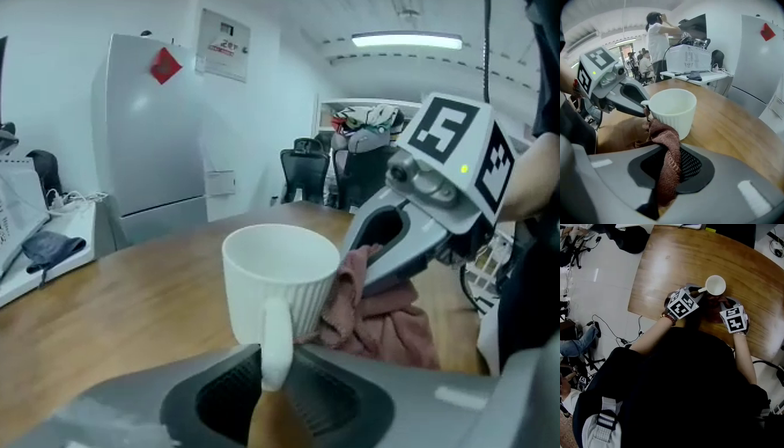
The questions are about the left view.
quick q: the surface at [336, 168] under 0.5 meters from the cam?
No
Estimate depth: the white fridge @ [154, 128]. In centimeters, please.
Maybe 67.7 centimeters.
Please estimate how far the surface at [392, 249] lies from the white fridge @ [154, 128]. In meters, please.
0.993 meters or so.
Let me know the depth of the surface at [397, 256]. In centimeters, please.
Roughly 13.0 centimeters.
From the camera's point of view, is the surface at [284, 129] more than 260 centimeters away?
No
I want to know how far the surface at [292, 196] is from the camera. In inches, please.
Maybe 71.9 inches.
